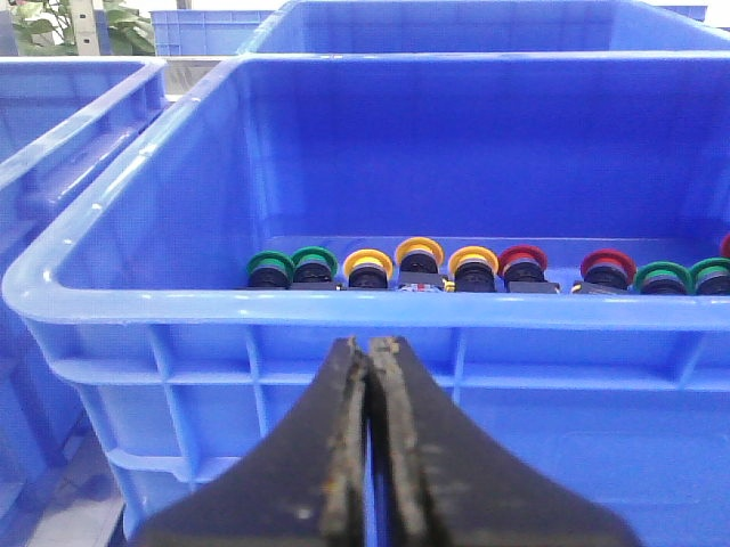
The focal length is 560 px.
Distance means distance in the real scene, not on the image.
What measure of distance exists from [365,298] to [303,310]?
0.062ft

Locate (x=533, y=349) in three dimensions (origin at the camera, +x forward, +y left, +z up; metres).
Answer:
(0.175, -0.052, -0.031)

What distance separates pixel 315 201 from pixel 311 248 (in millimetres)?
74

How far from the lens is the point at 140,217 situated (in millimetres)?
253

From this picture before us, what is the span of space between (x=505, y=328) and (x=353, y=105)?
0.312 metres

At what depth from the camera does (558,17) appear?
712 mm

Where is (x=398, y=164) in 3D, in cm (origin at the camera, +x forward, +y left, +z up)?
(47.0, -2.7, 7.0)

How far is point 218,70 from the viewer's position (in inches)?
15.83

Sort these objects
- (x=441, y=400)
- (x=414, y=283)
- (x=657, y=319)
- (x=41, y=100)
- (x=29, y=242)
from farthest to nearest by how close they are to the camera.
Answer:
(x=41, y=100) > (x=414, y=283) > (x=29, y=242) > (x=657, y=319) > (x=441, y=400)

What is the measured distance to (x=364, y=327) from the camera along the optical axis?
16.6cm

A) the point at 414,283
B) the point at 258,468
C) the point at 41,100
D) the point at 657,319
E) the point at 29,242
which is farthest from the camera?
the point at 41,100

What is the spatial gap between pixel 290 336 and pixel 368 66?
1.004 ft

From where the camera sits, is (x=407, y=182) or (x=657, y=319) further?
(x=407, y=182)

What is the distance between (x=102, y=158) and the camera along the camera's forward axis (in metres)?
0.314

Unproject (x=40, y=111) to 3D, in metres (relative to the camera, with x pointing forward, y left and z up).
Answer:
(0.448, 0.259, 0.109)

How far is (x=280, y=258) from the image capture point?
1.390 feet

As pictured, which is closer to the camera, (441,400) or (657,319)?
(441,400)

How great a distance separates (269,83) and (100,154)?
15.8 centimetres

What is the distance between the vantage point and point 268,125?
0.452m

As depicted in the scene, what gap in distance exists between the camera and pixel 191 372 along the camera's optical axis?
0.180 m

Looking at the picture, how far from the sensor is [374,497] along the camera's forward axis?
0.110m

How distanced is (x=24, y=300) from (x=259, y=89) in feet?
0.981

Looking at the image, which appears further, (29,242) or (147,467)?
(29,242)
